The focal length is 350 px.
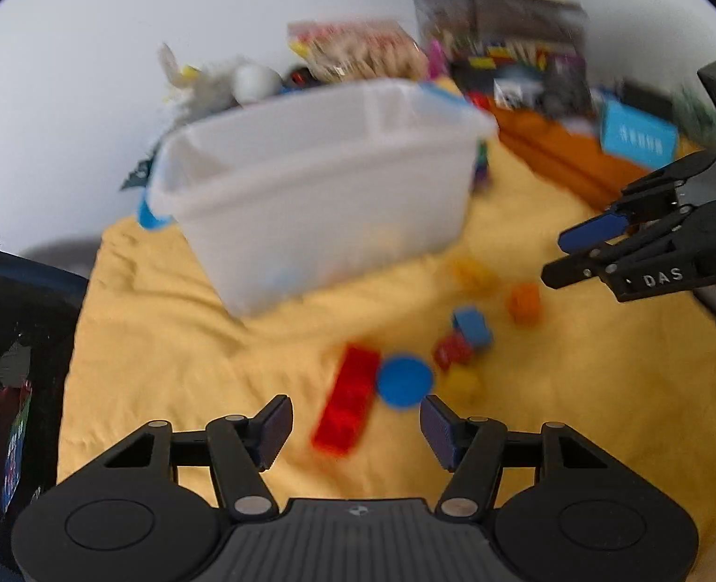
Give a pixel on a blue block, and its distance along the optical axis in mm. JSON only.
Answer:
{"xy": [473, 327], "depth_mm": 234}

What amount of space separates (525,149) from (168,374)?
0.536 metres

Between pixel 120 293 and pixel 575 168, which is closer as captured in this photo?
pixel 120 293

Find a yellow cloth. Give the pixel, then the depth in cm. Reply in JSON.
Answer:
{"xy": [168, 347], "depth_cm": 25.6}

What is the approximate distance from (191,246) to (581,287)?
0.321 m

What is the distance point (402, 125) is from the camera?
362mm

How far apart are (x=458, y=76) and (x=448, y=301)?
2.002ft

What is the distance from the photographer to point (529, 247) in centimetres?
31.1

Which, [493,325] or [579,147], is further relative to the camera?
[579,147]

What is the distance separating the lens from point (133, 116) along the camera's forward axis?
1.831 feet

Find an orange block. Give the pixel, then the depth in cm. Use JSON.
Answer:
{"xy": [525, 302], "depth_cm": 24.5}

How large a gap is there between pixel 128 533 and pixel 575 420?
0.765ft

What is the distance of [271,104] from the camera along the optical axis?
31.4 centimetres

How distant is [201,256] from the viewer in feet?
0.761

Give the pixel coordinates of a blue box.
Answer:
(637, 134)

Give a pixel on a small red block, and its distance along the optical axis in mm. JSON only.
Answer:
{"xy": [452, 352], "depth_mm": 219}

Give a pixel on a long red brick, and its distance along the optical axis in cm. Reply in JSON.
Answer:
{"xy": [349, 403], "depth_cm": 19.6}

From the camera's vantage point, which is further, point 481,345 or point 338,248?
point 338,248

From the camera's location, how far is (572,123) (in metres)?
0.373

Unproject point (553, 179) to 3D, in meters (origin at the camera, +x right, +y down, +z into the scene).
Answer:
(0.275, -0.163, 0.421)

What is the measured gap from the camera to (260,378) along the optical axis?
229 mm

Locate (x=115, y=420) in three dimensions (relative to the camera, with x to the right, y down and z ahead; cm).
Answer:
(-18.4, 9.3, 20.4)

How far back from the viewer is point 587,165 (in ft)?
1.170
